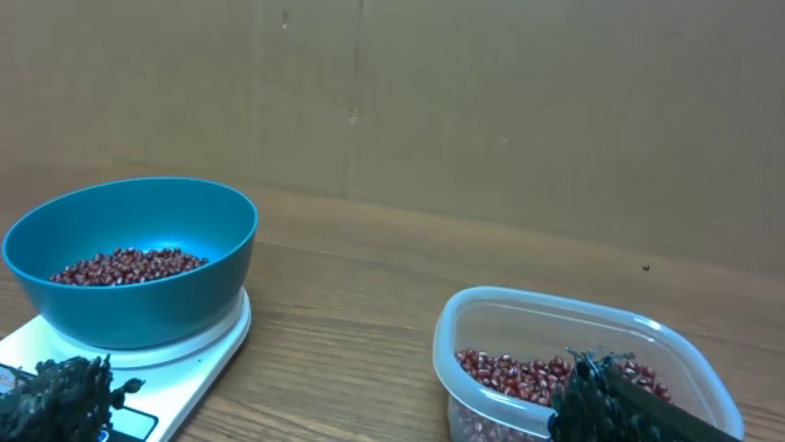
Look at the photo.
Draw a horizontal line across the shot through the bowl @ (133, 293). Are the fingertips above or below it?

Below

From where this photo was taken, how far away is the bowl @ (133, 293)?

268 millimetres

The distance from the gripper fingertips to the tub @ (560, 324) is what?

286 millimetres

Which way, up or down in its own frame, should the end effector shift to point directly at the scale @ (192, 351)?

Down

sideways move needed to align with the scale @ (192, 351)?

Left 101 millimetres

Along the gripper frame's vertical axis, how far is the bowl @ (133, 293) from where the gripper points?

Down 83 millimetres

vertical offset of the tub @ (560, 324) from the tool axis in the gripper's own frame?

Down 138 millimetres

